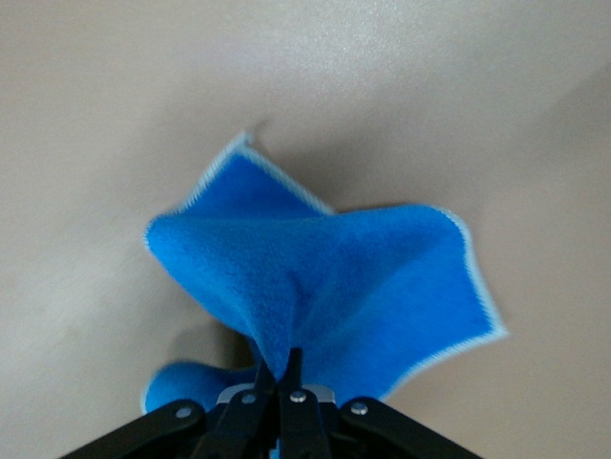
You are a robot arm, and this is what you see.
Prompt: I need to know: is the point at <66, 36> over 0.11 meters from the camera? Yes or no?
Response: yes

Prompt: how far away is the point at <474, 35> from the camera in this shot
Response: ~0.184 meters

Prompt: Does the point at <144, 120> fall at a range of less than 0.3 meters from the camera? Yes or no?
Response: yes

